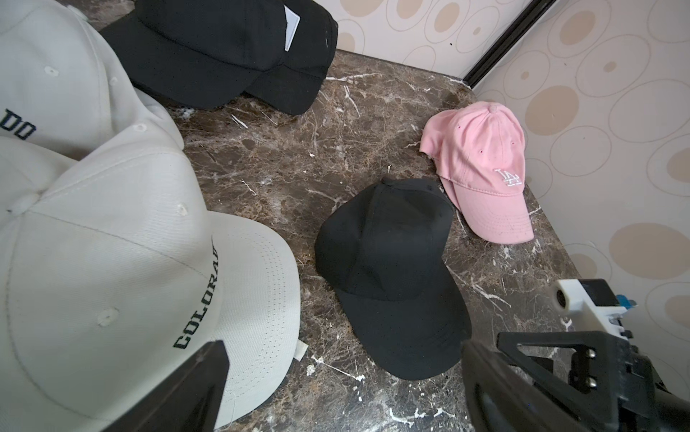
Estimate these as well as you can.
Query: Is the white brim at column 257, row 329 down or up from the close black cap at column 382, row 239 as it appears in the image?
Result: down
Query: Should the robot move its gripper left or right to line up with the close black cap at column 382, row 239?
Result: right
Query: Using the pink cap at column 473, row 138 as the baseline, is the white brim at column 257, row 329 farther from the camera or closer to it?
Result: closer
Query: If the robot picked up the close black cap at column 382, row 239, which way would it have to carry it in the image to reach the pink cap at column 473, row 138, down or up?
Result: up
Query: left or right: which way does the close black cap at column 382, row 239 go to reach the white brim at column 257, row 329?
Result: left
